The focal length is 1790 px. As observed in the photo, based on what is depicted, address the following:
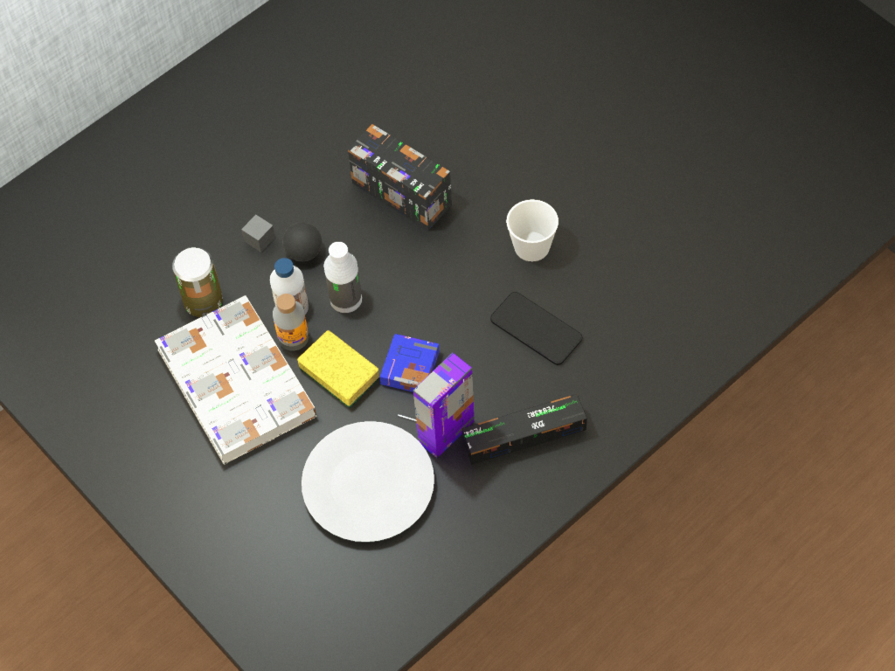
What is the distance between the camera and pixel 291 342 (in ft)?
9.567

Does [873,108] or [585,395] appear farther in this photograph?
[873,108]

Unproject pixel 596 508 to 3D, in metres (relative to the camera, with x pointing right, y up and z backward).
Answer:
(0.287, -0.332, -3.440)

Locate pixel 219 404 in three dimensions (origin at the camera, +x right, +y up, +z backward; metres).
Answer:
(-0.365, -0.110, -2.860)

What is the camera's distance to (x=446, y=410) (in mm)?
2734

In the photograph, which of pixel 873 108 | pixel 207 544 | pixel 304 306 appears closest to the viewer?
pixel 207 544

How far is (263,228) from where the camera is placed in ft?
9.905

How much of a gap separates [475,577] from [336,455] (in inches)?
11.83

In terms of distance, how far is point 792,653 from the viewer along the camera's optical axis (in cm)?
328.1

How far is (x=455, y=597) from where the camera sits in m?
2.716

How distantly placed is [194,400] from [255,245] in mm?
317

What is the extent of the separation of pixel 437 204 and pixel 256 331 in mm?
378

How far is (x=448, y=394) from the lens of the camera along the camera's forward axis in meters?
2.702

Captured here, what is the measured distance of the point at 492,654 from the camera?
329.9 cm

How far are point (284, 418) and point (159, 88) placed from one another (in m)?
0.740

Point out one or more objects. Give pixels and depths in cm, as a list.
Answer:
- cup (532, 229): 303.3 cm
- box (408, 363): 289.2 cm

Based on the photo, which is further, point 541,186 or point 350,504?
point 541,186

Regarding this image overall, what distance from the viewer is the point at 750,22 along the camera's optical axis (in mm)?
3256
